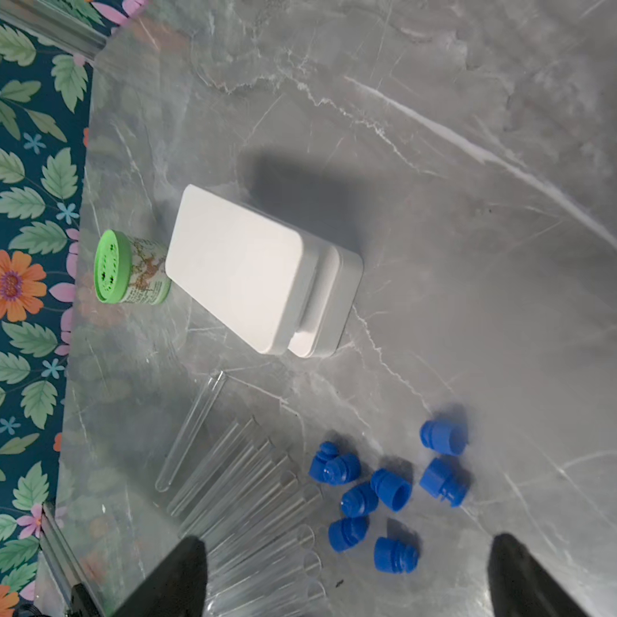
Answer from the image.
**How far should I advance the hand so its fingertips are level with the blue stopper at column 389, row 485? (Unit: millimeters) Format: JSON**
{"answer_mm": 88}

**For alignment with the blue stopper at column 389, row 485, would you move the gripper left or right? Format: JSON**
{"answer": "right"}

